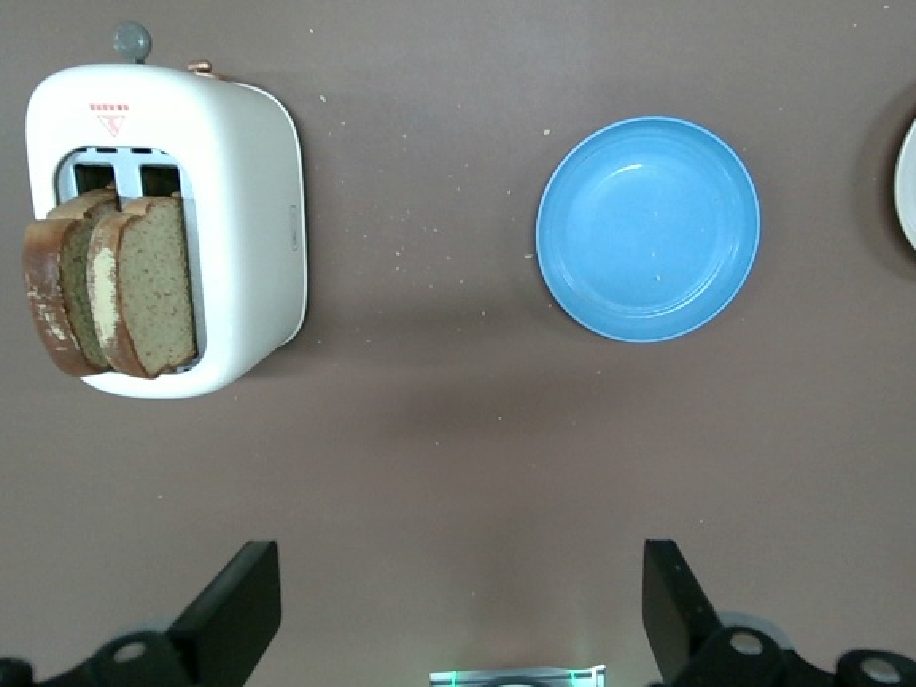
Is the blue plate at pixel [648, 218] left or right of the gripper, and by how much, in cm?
right by 14.0 centimeters
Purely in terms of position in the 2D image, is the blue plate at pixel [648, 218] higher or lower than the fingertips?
higher
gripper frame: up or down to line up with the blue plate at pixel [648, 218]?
up
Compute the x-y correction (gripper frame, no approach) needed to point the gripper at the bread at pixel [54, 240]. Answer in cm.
left by 24.0 centimeters and up by 9.1 centimeters
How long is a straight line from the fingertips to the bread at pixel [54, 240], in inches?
~12.4 inches
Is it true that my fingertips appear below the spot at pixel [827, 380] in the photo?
yep
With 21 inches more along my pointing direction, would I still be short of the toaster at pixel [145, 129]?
nope
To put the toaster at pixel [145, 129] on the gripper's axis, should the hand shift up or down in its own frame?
up
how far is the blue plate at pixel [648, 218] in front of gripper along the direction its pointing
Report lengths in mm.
~404 millimeters
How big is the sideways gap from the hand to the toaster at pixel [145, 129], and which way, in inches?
left by 8.4 inches
